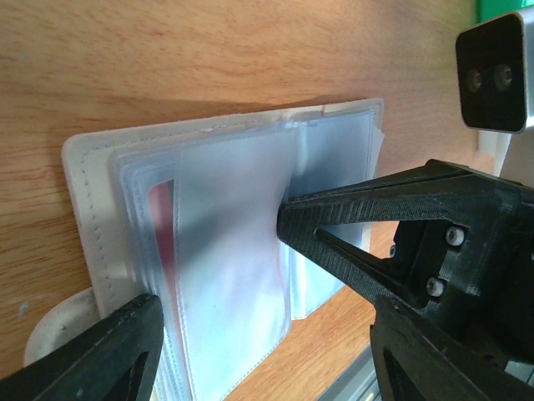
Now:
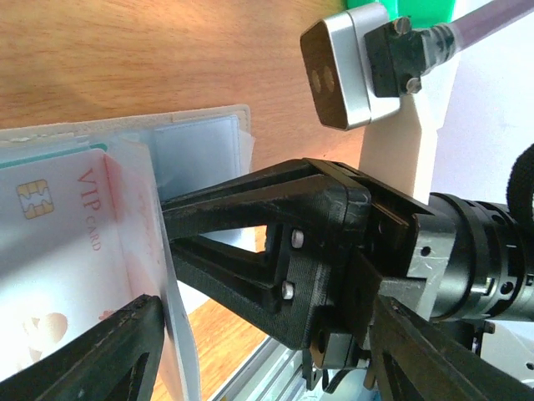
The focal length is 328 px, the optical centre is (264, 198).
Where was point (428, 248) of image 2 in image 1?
out of view
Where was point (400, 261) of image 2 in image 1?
out of view
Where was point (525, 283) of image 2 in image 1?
out of view
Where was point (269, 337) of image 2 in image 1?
[364, 353]
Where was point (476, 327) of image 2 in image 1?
out of view
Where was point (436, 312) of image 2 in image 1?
out of view
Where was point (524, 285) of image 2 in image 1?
out of view
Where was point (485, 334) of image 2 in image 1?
out of view
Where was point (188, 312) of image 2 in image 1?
[315, 315]
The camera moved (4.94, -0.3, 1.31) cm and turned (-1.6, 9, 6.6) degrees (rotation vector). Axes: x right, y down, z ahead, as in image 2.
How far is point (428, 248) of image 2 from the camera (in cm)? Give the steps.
Same point in image 1: out of view, so can't triangulate
Depth by eye ≈ 9.6 cm
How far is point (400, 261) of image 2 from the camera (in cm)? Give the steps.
Same point in image 1: out of view, so can't triangulate
Depth by eye ≈ 9.9 cm
